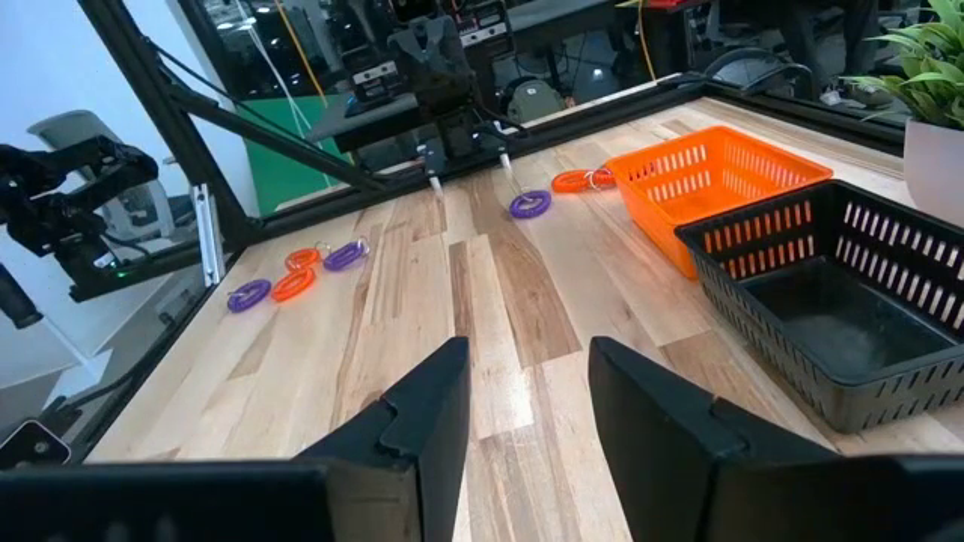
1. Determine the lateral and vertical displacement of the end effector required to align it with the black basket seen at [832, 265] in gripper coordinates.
right 21.5 centimeters, down 5.2 centimeters
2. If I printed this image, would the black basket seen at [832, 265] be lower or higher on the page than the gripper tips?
higher
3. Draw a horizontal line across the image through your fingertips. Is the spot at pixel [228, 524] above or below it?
below
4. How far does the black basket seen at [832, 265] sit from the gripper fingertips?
around 30.2 centimeters
